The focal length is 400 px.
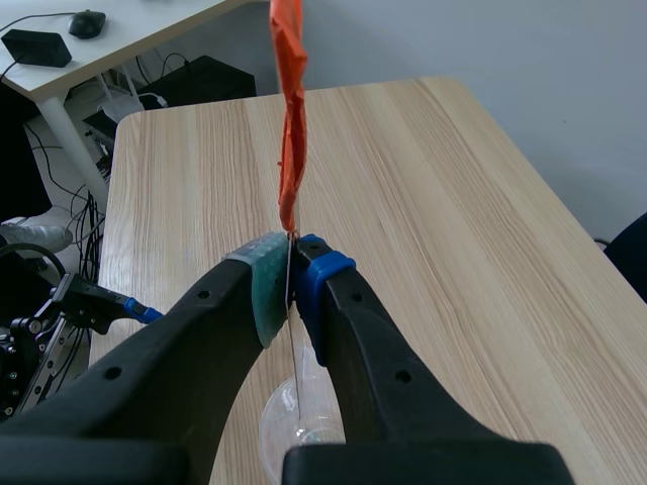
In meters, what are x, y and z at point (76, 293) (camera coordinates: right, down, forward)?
(-0.217, 0.045, 0.335)

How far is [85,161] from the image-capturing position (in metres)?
0.941

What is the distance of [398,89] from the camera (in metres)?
0.703

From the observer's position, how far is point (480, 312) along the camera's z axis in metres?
0.436

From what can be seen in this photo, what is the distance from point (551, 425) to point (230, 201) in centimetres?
44.0

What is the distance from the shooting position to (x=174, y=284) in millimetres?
454

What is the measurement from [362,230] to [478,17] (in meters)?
0.660

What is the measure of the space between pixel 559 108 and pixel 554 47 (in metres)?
0.136

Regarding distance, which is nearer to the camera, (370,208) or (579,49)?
(370,208)

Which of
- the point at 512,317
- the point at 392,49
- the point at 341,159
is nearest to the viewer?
the point at 512,317

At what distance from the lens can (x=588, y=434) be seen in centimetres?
36.0

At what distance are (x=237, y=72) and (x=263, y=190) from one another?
89.8 cm

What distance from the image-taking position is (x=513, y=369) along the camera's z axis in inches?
15.64

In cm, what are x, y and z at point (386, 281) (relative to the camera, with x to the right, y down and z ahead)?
(6.6, 4.7, 45.9)

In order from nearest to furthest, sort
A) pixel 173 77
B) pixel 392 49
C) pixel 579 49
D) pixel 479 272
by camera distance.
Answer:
pixel 479 272, pixel 579 49, pixel 392 49, pixel 173 77

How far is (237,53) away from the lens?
1339mm

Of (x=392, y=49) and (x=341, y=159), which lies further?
(x=392, y=49)

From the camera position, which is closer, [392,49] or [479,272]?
[479,272]

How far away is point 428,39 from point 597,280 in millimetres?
738

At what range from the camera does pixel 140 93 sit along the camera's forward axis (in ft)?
3.889

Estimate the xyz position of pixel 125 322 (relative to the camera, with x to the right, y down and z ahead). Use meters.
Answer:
(-0.219, 0.088, 0.422)

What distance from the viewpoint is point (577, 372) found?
0.395 meters

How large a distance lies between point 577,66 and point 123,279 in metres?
0.926
